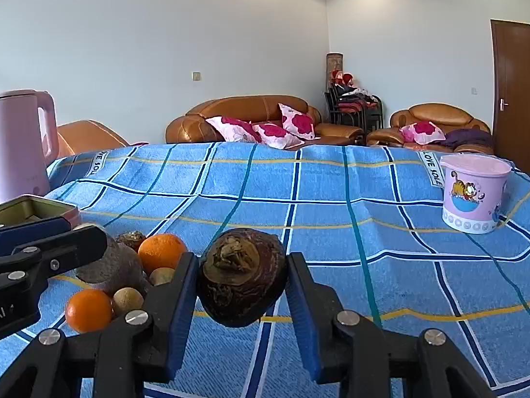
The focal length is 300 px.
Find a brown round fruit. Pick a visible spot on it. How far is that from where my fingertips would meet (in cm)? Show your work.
Where the fingertips would meet: pixel (241, 265), depth ≈ 12.9 cm
Brown round fruit: pixel (242, 279), depth ≈ 10.2 cm
Forward = object depth − fingertip depth = 10.2 − 12.9 = -2.7 cm
Right of the fingertips ≈ 0.0 cm
Down from the fingertips ≈ -0.3 cm
Straight-line distance = √(forward² + right² + down²) = √((-2.7)² + 0.0² + (-0.3)²) = 2.7 cm
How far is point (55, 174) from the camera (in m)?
0.565
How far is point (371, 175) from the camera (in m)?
0.427
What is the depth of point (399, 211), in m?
0.358
